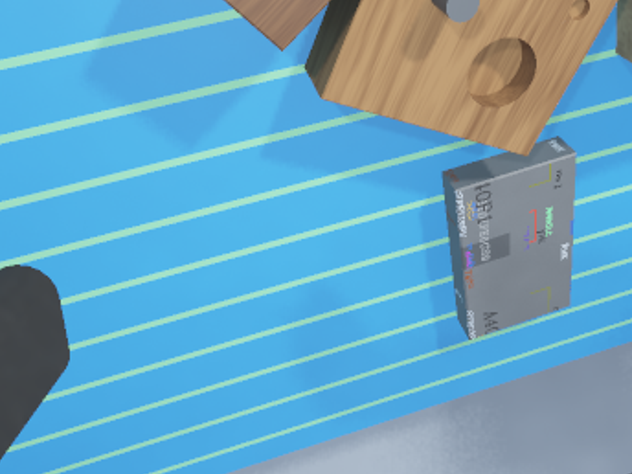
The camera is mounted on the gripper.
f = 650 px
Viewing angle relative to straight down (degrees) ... 39°
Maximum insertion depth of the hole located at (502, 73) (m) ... 0.01 m
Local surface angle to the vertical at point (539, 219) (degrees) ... 90°
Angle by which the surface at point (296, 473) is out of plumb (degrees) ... 0°
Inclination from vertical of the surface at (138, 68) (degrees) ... 90°
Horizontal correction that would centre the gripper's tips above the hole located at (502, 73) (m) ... 0.09 m
